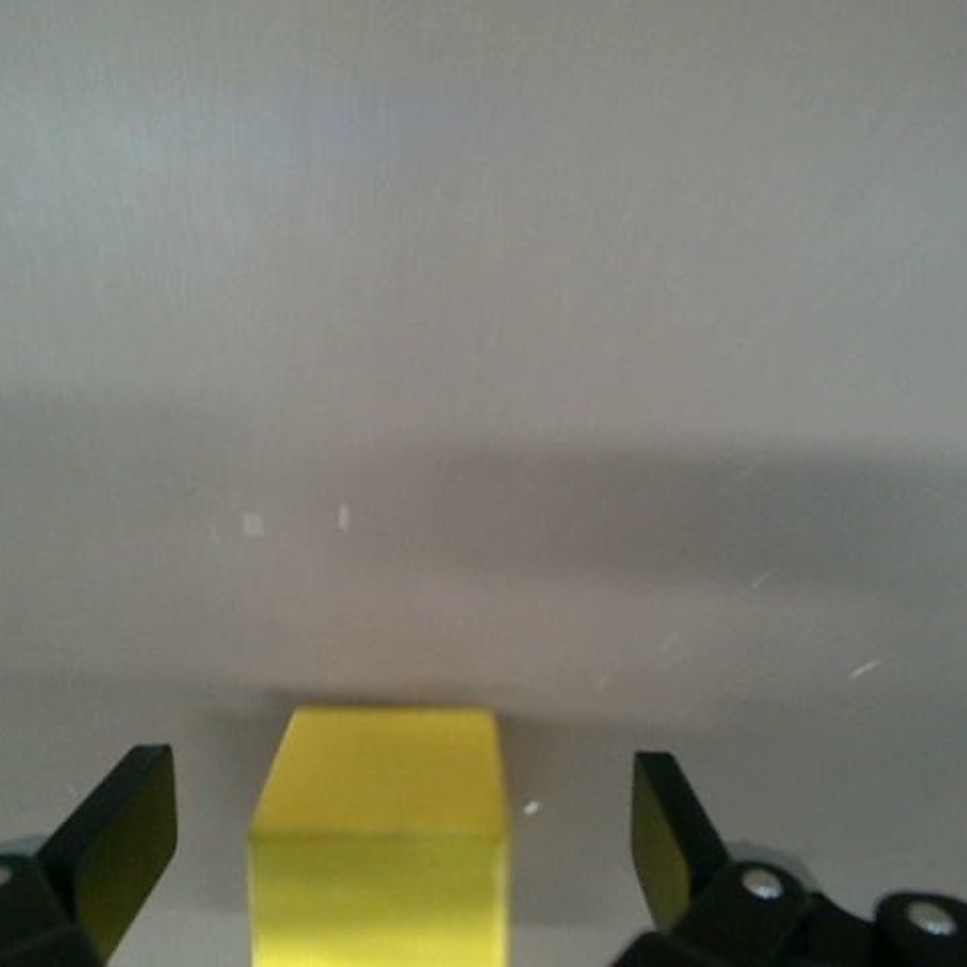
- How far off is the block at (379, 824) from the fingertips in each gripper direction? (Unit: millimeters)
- left by 5 mm, down by 4 mm, back by 15 mm
